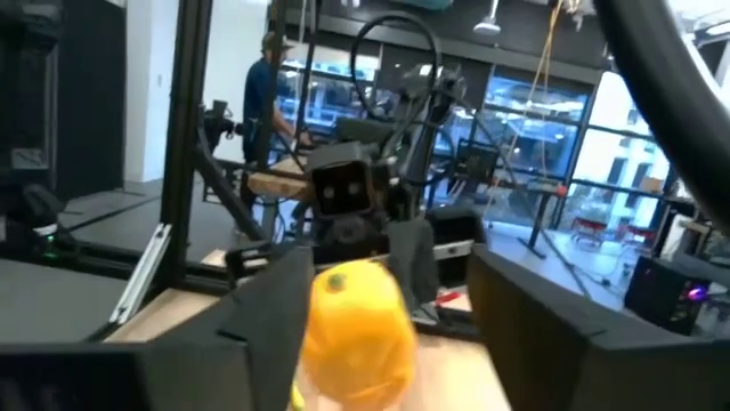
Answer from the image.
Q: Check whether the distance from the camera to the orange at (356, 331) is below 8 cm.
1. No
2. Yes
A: 1.
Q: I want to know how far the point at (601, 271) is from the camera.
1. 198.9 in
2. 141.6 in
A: 2.
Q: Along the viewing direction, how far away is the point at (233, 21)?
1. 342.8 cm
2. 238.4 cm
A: 1.
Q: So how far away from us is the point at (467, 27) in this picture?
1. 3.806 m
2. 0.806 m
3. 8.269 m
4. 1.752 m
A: 1.
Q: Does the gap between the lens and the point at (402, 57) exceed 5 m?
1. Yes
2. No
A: 2.
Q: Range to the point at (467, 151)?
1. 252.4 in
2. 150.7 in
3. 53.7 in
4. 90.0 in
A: 2.
